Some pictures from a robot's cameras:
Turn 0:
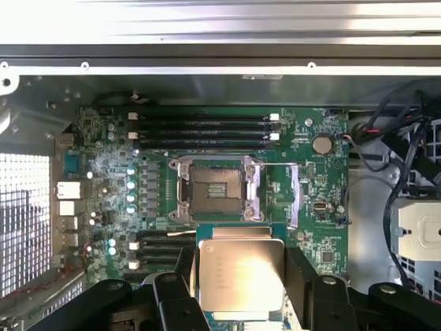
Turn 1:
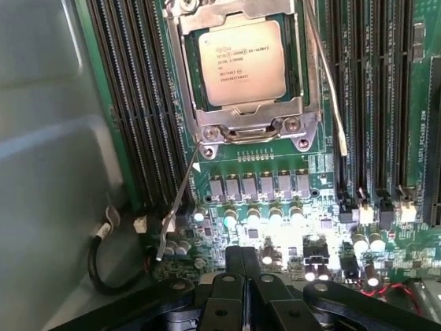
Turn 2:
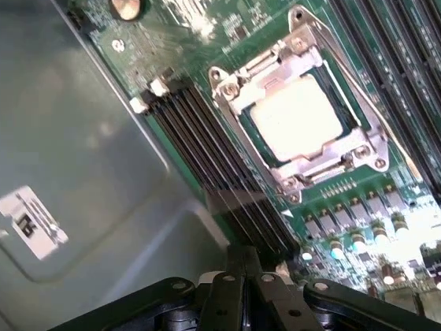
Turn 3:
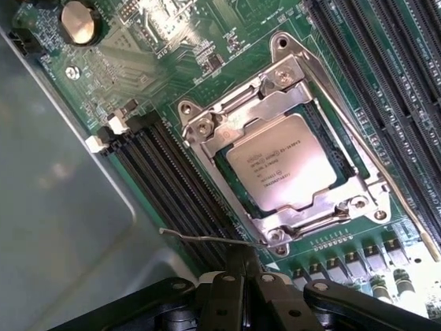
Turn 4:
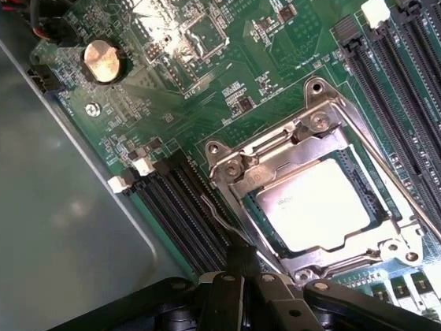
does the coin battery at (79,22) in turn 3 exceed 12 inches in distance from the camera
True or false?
false

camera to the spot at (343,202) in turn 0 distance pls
13.2 inches

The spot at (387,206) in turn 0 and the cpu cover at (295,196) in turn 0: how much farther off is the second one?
1.7 inches

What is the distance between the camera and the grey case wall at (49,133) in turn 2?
6.1 inches

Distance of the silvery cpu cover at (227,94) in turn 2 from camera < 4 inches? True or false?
false

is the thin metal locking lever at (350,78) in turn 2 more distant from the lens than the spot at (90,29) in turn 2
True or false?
false

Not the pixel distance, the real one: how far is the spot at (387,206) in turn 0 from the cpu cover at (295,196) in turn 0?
3.5 inches

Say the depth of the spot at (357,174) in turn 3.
5.5 inches

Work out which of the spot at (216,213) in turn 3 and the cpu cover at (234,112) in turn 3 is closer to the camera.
the cpu cover at (234,112) in turn 3

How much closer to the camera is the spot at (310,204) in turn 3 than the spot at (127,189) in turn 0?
7.2 inches

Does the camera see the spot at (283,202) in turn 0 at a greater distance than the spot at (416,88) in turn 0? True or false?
true

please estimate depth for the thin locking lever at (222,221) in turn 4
6.6 inches

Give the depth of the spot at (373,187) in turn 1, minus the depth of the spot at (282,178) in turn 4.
1.1 inches

